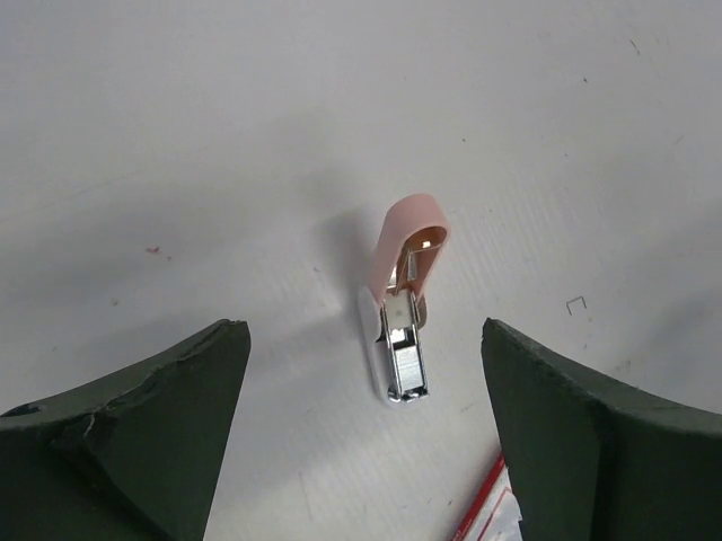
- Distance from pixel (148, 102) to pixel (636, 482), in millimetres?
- 223 millimetres
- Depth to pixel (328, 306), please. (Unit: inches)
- 8.7 inches
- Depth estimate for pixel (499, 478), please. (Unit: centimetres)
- 23.2 centimetres
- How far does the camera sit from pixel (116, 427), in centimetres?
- 7.4 centimetres
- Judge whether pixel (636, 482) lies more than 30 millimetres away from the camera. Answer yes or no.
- yes
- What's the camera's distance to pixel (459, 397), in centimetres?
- 23.8 centimetres
